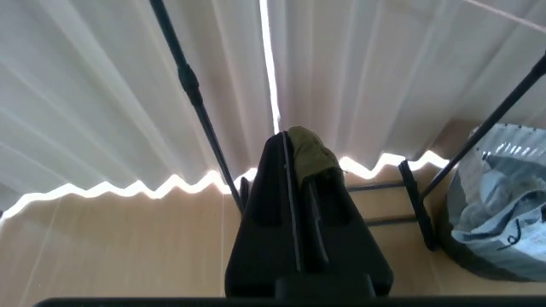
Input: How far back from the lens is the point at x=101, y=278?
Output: It's about 118.7 centimeters away.
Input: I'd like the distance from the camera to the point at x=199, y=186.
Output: 133.8 centimeters or so.
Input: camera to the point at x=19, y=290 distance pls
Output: The depth is 120.0 centimeters.
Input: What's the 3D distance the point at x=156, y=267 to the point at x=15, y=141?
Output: approx 70.4 centimeters
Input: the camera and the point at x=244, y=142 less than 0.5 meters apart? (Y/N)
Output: N
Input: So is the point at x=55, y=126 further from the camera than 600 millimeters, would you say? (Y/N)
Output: Y
